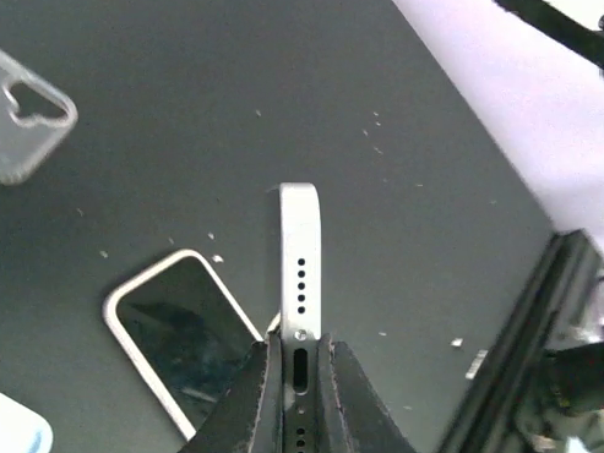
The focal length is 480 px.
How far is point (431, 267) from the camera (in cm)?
48.6
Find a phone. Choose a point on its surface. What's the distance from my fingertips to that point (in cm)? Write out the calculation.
Where the fingertips would meet: pixel (300, 366), depth ~ 9.6 cm
Phone: pixel (185, 332), depth ~ 30.1 cm
Ahead = object depth - fingertip depth = 30.1 - 9.6 = 20.5 cm
Right of the fingertips ~ -7.1 cm
Down from the fingertips ~ 5.0 cm
Straight-line distance = sqrt(ahead**2 + right**2 + down**2) = sqrt(20.5**2 + (-7.1)**2 + 5.0**2) = 22.3 cm
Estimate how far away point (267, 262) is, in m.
0.373
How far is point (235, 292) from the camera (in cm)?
34.6
